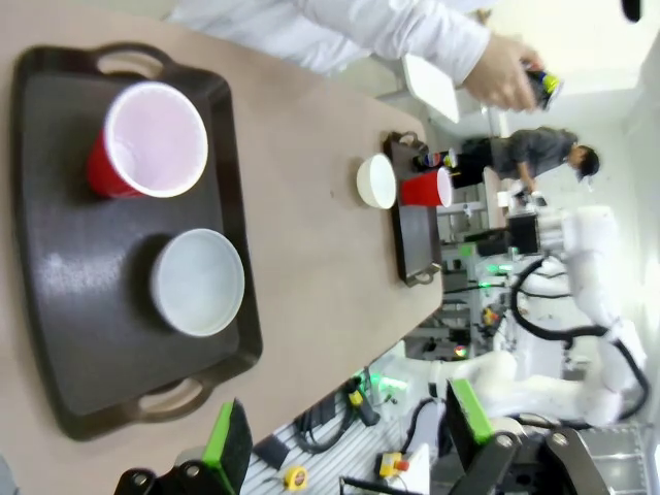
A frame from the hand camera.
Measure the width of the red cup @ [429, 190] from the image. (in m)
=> ~0.087 m.
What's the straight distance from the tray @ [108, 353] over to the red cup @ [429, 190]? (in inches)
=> ~30.8 in.
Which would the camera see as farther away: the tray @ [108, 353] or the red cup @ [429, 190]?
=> The red cup.
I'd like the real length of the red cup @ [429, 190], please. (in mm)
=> ~129 mm.
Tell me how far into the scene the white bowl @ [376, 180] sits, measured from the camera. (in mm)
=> ~732 mm.
